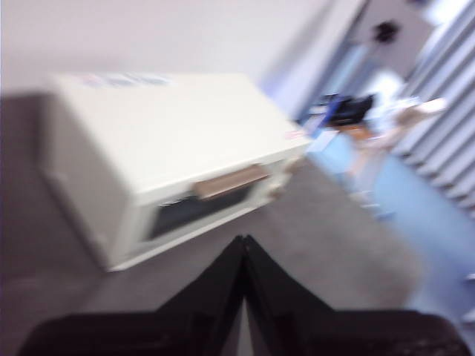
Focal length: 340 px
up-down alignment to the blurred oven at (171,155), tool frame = down 1.9 inches
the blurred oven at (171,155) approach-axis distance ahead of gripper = 11.7 inches
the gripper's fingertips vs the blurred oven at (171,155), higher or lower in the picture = lower
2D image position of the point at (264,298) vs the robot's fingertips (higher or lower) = lower
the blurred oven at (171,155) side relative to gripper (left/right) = left
